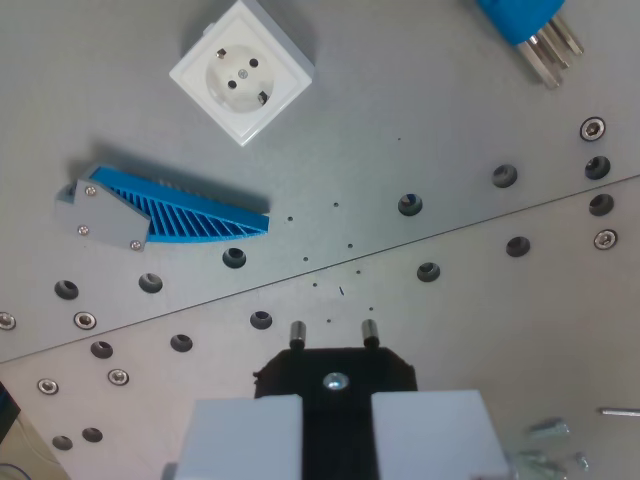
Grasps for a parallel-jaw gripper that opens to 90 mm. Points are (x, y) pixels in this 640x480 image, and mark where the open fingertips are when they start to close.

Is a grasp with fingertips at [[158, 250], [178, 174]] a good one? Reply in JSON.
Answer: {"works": true}

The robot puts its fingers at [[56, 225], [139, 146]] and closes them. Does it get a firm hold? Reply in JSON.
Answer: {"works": true}

